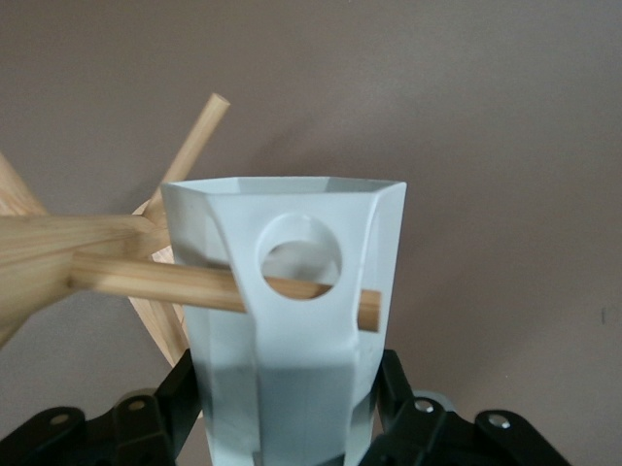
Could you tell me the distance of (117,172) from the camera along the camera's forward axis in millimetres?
331

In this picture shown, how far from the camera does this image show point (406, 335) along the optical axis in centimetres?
39.9

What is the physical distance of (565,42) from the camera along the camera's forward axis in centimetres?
42.3

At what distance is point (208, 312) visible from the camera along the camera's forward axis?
109 millimetres

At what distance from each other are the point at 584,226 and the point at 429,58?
0.269 metres

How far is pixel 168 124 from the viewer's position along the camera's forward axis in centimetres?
33.8

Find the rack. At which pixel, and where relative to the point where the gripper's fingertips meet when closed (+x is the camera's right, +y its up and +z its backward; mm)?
[166,281], offset (-29, 51, 65)

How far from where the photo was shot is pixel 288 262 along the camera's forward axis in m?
0.105

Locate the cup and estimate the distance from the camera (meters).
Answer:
(292,321), 0.101 meters

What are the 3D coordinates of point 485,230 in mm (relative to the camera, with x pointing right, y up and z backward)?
(189, 7, -413)

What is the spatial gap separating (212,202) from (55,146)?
0.308 metres

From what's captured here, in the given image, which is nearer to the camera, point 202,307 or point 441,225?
point 202,307

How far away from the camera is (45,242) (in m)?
0.092

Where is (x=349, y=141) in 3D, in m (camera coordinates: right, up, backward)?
(0.035, 0.096, -0.375)

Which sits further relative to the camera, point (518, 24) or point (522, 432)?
point (518, 24)

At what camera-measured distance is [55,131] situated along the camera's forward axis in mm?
319

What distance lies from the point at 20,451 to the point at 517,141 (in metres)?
0.469

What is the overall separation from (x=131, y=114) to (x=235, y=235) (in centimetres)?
29.8

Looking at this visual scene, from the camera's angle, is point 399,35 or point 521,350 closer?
point 399,35
